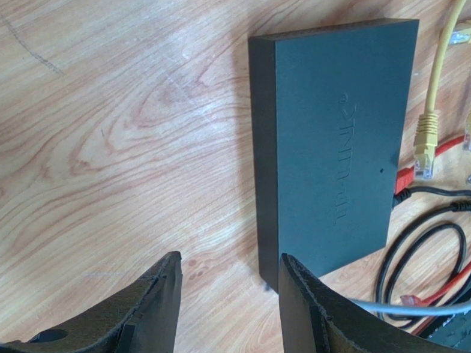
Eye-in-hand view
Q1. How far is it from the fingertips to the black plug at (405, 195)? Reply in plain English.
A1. Straight-line range from the fingertips to the black plug at (405, 195): 0.209 m.

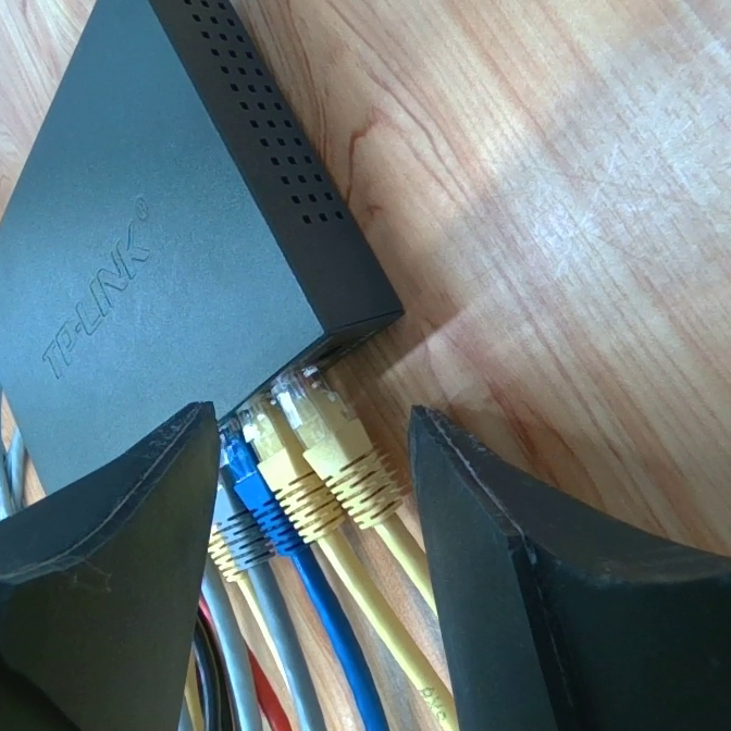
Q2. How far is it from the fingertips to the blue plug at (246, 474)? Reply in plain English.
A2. Straight-line range from the fingertips to the blue plug at (246, 474): 0.035 m.

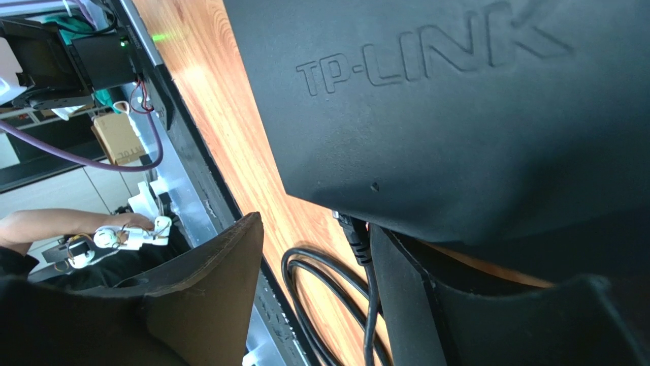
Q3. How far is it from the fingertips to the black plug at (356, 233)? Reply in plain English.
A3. Straight-line range from the fingertips to the black plug at (356, 233): 0.019 m.

